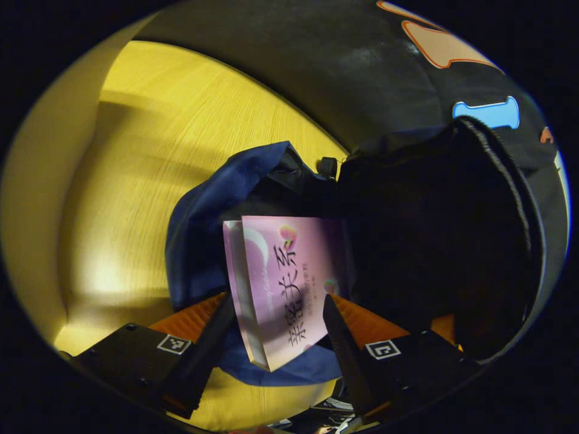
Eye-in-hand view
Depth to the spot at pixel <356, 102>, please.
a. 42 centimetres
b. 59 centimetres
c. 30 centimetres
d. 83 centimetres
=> c
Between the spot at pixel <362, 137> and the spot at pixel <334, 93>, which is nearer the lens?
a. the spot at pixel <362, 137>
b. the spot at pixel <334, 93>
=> b
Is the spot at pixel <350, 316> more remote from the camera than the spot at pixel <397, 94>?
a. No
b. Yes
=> a
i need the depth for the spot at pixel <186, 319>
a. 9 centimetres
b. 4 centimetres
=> a
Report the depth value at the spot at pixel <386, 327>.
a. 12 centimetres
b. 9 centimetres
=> b
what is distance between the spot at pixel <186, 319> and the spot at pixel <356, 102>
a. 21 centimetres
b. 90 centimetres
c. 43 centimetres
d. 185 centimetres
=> c
